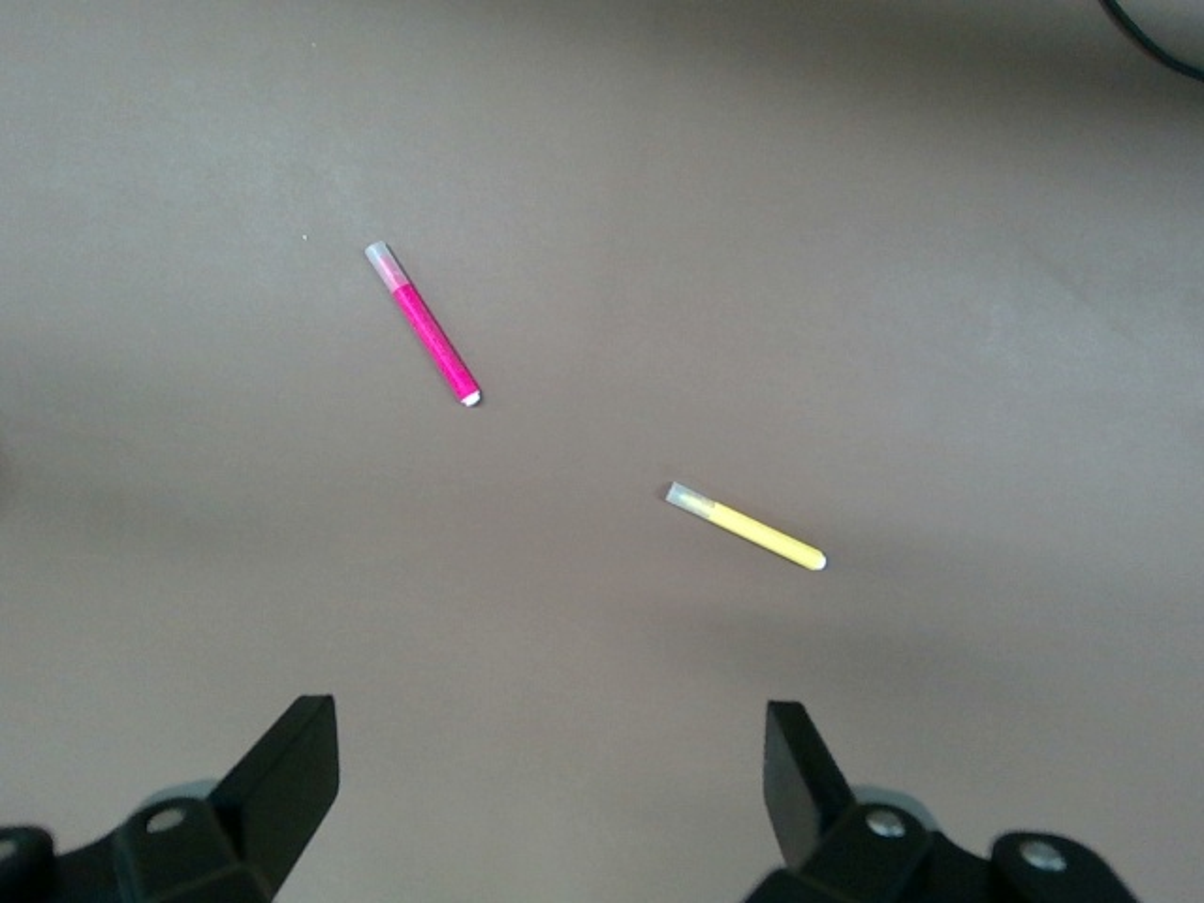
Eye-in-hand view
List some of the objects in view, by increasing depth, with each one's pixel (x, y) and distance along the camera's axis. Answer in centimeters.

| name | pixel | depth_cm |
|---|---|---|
| pink marker | [380, 256] | 52.5 |
| yellow marker | [680, 495] | 55.6 |

